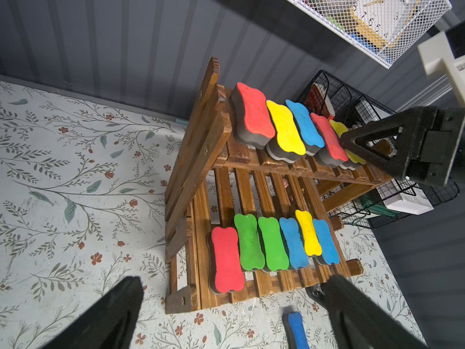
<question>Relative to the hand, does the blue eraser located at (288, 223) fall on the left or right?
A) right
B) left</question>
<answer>A</answer>
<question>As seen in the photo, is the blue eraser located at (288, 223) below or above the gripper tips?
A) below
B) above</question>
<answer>B</answer>
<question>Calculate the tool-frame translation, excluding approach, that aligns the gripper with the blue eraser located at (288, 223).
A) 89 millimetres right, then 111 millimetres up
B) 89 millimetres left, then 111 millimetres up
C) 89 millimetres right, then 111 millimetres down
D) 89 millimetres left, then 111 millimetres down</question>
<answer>C</answer>
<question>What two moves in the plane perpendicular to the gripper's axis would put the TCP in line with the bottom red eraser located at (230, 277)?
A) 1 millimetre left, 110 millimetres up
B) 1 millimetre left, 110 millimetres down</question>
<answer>B</answer>
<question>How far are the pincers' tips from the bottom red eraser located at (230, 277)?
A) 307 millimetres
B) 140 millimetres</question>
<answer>B</answer>
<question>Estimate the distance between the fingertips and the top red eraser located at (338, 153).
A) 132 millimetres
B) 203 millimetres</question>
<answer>B</answer>
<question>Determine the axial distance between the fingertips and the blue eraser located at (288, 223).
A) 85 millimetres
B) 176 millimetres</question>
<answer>B</answer>
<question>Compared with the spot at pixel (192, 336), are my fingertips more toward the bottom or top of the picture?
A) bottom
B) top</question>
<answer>B</answer>
